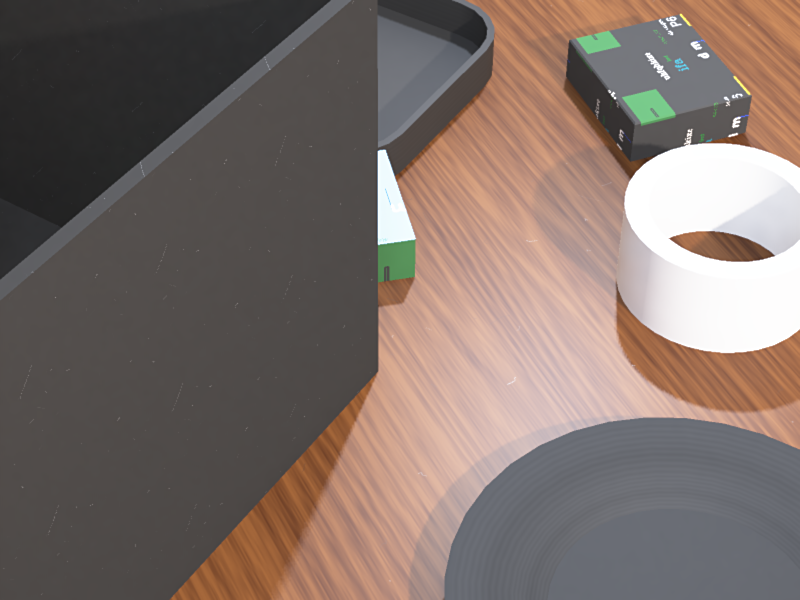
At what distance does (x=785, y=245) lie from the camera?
35.57 inches

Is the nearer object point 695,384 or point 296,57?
point 296,57

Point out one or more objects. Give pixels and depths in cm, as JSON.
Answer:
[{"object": "box", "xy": [657, 87], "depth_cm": 97.2}]

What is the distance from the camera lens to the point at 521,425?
2.727 ft

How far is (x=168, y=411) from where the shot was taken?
0.695 metres

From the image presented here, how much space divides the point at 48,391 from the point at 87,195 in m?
0.290

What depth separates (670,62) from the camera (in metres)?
0.988

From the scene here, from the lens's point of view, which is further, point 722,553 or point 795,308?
point 795,308

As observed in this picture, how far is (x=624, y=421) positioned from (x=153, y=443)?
0.227 m

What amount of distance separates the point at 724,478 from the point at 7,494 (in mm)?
328

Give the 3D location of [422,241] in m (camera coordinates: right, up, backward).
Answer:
(0.011, 0.030, -0.921)

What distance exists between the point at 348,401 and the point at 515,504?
103 millimetres

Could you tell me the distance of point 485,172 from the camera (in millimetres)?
961

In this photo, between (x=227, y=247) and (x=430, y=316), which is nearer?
(x=227, y=247)

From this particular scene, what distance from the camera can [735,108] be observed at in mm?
970

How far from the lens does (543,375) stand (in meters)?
0.854

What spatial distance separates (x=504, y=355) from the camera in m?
0.864

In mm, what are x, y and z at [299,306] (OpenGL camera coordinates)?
(-42, -3, -756)
